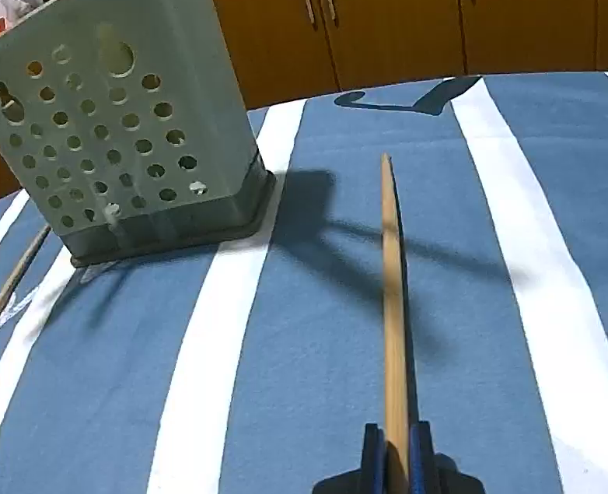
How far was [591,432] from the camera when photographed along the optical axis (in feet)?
0.373

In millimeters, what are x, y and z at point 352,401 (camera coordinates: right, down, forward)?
(15, 50, 149)

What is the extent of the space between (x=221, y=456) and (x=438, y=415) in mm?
73

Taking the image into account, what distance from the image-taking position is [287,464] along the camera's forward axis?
13.8 centimetres

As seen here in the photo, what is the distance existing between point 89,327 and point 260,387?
11.1cm

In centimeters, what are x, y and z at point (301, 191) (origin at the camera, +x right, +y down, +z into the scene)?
(-0.2, -3.0, 25.9)

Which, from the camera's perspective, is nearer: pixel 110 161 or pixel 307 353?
pixel 307 353

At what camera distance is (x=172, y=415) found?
0.544 ft

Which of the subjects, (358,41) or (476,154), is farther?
(358,41)

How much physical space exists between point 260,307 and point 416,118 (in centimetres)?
17.2

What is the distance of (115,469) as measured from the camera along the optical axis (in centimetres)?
15.4

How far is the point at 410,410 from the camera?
0.451 ft

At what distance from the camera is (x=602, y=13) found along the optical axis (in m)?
1.099

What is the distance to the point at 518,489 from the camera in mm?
109

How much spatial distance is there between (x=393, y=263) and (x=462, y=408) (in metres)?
0.064

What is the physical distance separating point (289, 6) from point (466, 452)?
1.347 meters

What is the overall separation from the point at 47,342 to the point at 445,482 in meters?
0.217

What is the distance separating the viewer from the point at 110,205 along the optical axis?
0.240 metres

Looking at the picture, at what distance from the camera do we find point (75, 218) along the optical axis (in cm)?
25.0

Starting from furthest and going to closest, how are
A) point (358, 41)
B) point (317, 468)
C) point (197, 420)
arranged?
point (358, 41) > point (197, 420) > point (317, 468)

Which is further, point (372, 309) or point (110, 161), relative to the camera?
point (110, 161)

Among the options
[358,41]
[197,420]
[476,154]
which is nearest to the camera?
[197,420]

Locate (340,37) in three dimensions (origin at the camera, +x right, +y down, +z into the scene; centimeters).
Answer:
(8.2, -60.8, 129.2)
